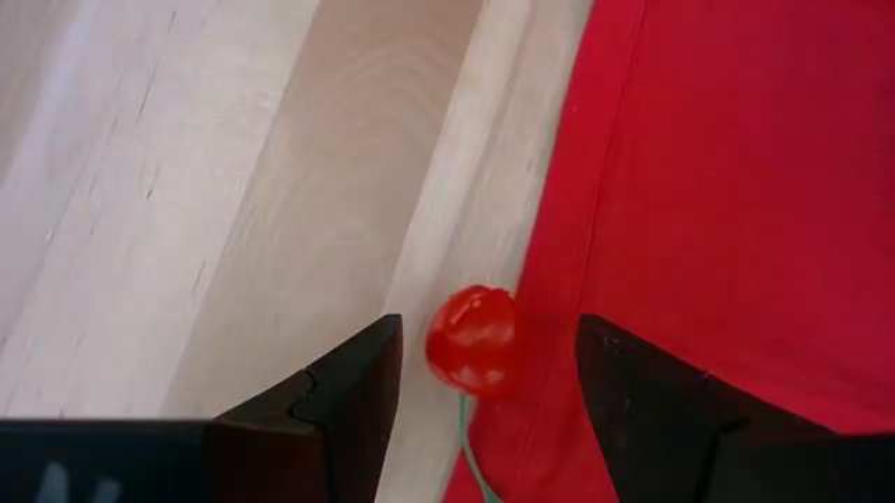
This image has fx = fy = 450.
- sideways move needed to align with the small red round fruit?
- Left by 0.006 meters
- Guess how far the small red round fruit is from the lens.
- 0.102 meters
